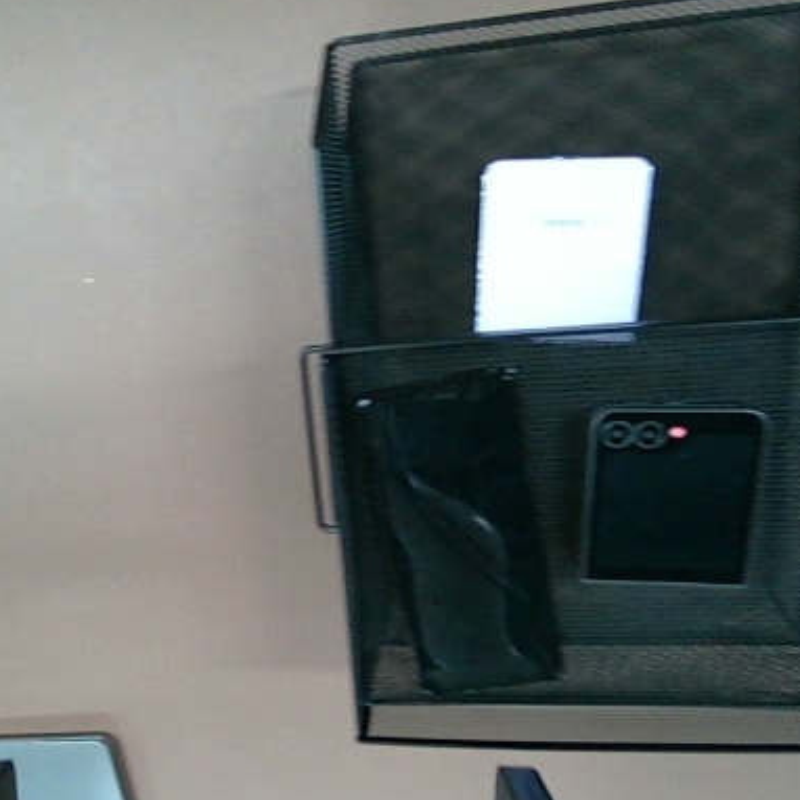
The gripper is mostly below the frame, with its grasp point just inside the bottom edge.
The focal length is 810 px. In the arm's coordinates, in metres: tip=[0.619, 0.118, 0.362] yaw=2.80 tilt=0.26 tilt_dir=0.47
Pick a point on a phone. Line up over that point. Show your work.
Phone: pixel (673, 472)
Going straight down, the gripper lands at: (377, 476)
Error right in the image ≈ 0.129 m
Error up in the image ≈ 0.007 m
Image right, in the arm's axes = (cos(yaw), sin(yaw)) = (cos(2.80), sin(2.80)) = (-0.942, 0.335)
Image up, in the arm's axes = (-sin(yaw), cos(yaw)) = (-0.335, -0.942)
Move = error right × image right + error up × image up = 0.129 × (-0.942, 0.335) + 0.007 × (-0.335, -0.942) = (-0.124, 0.037) m
New position = tip + move = (0.619, 0.118) + (-0.124, 0.037) = (0.495, 0.155) m
Distance to move = √((-0.124)² + 0.037²) = 0.129 m
Lined up before moving (within 0.02 m)? 0.129 ≥ 0.02, so no
